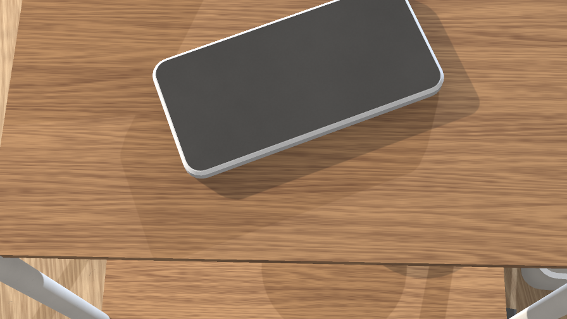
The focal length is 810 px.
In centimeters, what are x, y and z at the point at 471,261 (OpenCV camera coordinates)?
(9.2, 5.0, 39.3)

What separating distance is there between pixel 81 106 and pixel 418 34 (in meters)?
0.182

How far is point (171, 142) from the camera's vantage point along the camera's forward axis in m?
0.418

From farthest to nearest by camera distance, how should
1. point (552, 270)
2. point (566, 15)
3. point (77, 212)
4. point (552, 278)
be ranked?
1. point (552, 270)
2. point (552, 278)
3. point (566, 15)
4. point (77, 212)

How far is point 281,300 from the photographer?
0.630 m

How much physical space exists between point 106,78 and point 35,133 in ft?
0.155

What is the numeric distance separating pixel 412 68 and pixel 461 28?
4.1 cm

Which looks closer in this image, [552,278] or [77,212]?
[77,212]

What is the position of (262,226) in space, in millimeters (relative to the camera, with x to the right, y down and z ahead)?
(-11, 34, 402)

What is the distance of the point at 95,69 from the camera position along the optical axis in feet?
1.421

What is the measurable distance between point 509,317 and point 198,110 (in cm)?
54.7

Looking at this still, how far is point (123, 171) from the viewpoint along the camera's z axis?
1.357 feet

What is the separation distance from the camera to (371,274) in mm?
635

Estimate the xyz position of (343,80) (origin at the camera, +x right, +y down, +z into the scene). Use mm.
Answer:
(31, -41, 418)

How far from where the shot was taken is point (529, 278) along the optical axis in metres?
0.861

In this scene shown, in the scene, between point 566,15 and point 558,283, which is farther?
point 558,283

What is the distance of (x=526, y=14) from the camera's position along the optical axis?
0.437m

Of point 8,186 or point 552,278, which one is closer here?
point 8,186

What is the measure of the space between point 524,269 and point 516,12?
48.9 cm

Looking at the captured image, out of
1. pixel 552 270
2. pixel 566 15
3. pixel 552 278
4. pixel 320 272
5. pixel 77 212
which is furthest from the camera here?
pixel 552 270

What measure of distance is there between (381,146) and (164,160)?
0.366ft

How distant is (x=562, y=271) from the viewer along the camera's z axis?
875 millimetres

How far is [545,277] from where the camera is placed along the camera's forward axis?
32.49 inches
